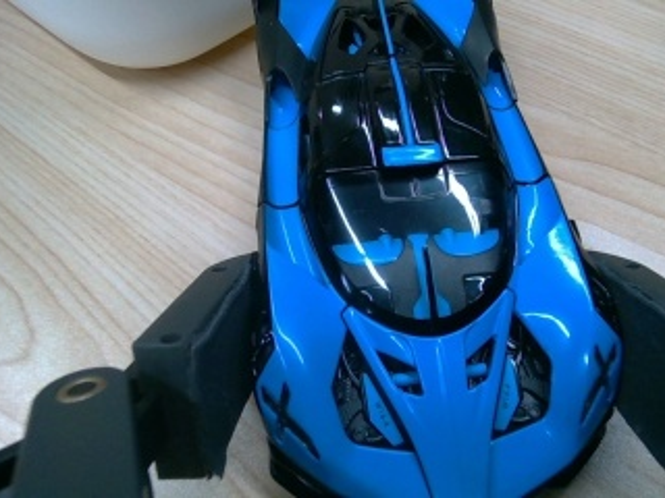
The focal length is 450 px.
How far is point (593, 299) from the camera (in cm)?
7.6
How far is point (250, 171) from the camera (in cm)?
13.2
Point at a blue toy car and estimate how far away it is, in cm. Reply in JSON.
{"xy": [439, 355], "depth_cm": 7.0}
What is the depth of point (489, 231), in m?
0.078
